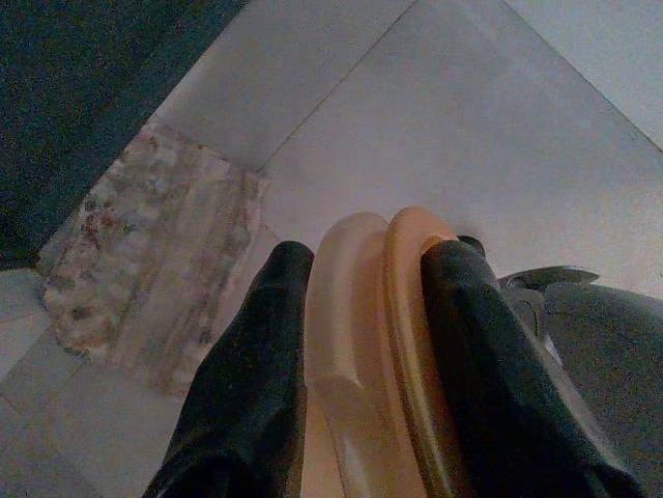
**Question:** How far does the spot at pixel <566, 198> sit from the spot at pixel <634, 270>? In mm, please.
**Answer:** 139 mm.

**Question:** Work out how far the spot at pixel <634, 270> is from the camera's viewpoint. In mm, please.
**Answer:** 597 mm.

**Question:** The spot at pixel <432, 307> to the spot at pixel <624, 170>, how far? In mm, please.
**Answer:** 658 mm.

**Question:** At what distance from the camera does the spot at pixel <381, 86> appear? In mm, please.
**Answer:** 626 mm.

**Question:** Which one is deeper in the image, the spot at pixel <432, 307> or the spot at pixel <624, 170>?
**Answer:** The spot at pixel <624, 170>.

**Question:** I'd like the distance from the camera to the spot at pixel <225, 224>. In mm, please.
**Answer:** 628 mm.

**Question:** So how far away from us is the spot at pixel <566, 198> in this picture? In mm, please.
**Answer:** 603 mm.

